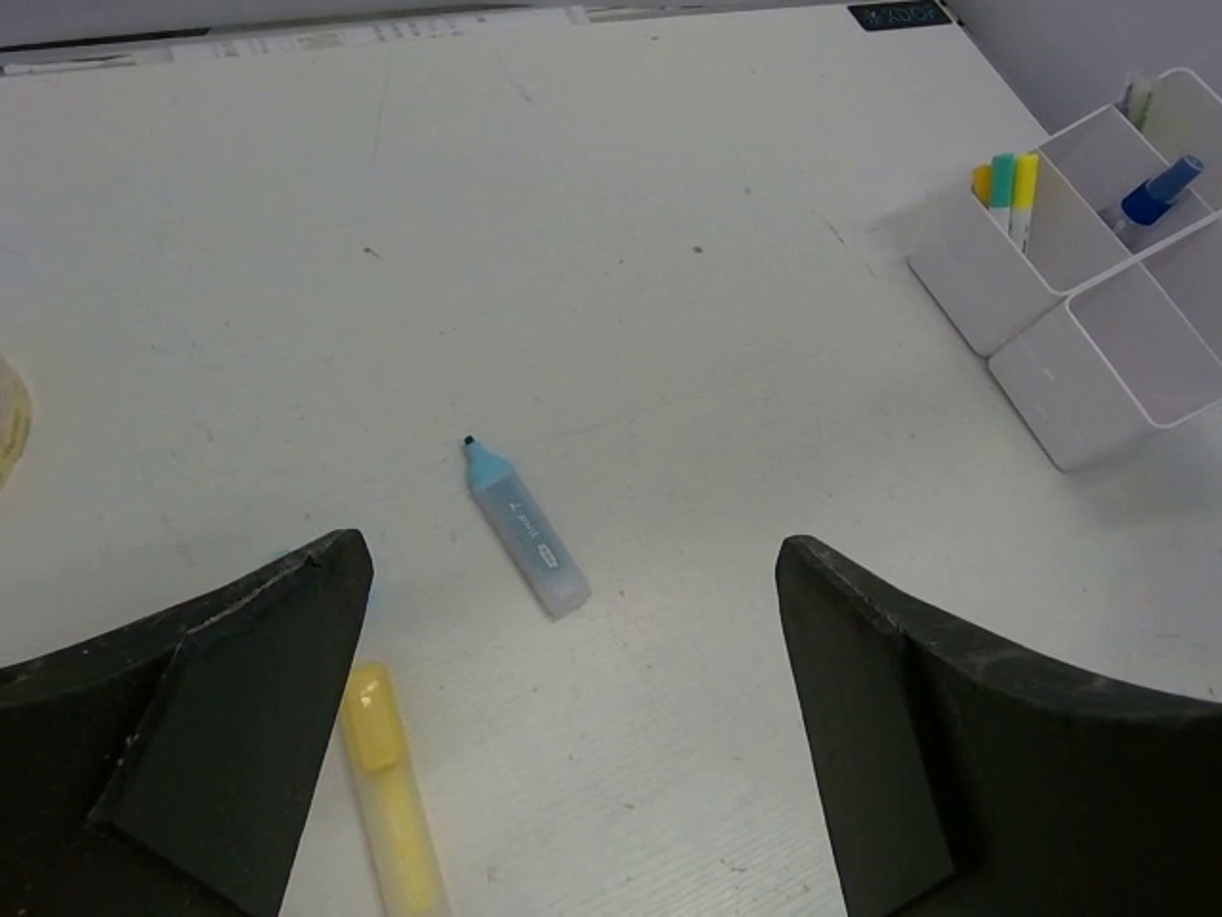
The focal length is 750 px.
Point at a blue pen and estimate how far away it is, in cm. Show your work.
Position in the image: (516, 516)
Edge pixels: (466, 440), (574, 609)
Size in pixels = √((574 − 466)² + (609 − 440)²) = 201 px
True size ≈ 10.2 cm
Distance = focal length × true size ÷ size in pixels = 750 × 10.2 ÷ 201 = 38.1 cm
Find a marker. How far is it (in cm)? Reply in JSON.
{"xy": [1028, 163], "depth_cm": 44.4}
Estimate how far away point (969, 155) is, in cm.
60.3
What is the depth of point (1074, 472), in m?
0.48
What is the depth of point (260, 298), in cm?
40.3
